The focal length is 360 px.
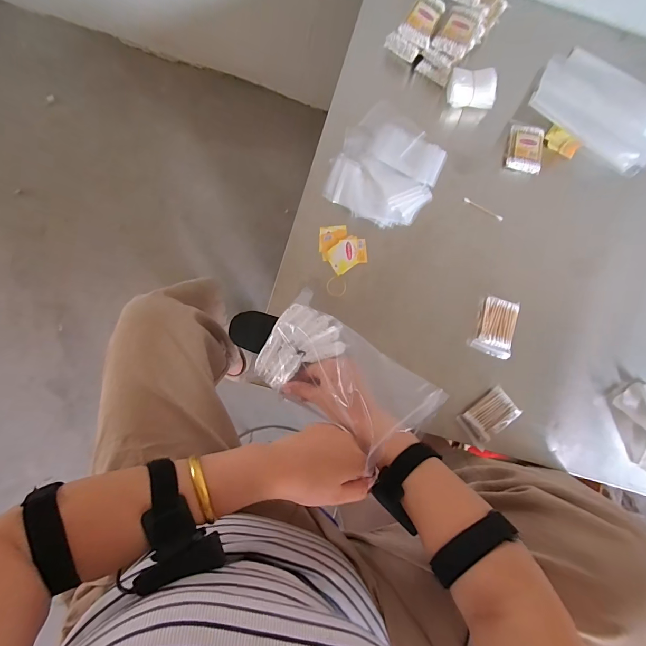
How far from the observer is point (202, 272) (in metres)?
1.012

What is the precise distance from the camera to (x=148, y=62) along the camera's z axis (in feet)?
3.347

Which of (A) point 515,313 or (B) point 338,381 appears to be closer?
(B) point 338,381

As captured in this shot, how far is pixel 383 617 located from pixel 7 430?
1033 millimetres

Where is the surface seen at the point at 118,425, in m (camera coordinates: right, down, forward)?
(-0.257, 0.129, 0.454)

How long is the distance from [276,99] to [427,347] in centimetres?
86.7

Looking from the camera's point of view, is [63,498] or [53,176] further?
[53,176]

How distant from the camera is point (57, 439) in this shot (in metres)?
0.949

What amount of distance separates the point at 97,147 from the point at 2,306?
497 millimetres

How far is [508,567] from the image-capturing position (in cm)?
29.7

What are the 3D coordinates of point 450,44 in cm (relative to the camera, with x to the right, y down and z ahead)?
(20.0, -43.4, 56.3)

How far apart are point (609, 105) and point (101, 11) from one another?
129.1cm

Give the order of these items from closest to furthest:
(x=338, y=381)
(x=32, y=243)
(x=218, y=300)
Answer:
(x=338, y=381) → (x=218, y=300) → (x=32, y=243)

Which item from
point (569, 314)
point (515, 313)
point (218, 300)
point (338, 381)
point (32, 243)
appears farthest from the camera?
point (32, 243)

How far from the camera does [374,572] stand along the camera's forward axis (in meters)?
0.406

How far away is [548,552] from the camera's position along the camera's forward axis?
0.348 m

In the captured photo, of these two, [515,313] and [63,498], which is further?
[515,313]

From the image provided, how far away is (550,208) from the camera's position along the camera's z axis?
64.8cm

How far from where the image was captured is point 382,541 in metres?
0.452

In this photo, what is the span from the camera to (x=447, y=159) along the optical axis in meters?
0.600

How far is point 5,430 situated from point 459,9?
1.335 metres

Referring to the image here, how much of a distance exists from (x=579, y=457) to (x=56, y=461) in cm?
116.6

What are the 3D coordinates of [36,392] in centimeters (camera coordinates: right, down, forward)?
(-74.9, 18.3, 94.3)
